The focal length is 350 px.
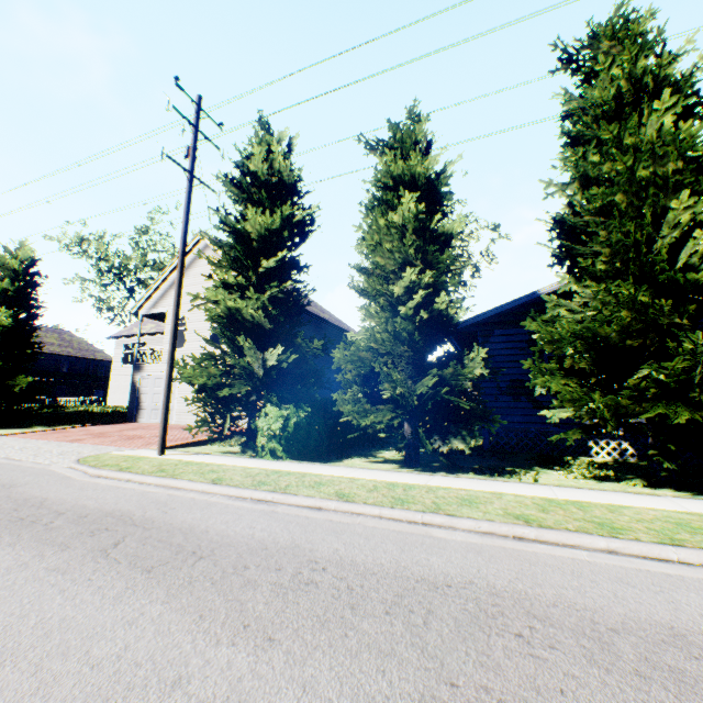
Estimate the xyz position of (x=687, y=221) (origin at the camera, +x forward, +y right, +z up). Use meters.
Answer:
(7.04, 6.72, 2.61)

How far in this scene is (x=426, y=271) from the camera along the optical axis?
8898 millimetres

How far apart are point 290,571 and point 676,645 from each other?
286 centimetres

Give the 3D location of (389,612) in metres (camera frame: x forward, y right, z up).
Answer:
(2.62, 0.28, -1.95)

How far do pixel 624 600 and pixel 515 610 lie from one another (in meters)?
1.00

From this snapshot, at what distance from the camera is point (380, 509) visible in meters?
5.02

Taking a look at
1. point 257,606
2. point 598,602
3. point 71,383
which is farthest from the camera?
point 71,383

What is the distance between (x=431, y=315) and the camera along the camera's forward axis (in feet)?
29.6

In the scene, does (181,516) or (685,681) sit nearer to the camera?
(685,681)

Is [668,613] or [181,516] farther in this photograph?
[181,516]

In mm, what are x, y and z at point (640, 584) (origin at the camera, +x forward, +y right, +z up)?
(3160, 2602, -2099)

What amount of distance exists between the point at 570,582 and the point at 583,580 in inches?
6.3

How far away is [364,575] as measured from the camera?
10.6ft

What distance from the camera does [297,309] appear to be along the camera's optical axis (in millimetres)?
12547

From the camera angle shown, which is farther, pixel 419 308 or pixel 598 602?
pixel 419 308

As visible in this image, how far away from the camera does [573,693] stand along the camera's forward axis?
1.89 m

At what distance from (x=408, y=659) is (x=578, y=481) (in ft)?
25.1

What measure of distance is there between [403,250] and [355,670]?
9.50m

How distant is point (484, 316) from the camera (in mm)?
12453

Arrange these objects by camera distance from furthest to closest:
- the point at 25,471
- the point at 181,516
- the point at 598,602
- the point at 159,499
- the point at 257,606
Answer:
1. the point at 25,471
2. the point at 159,499
3. the point at 181,516
4. the point at 598,602
5. the point at 257,606

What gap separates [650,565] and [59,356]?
2498 inches

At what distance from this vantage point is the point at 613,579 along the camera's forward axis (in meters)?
3.26

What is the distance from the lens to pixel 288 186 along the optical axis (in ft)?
42.8
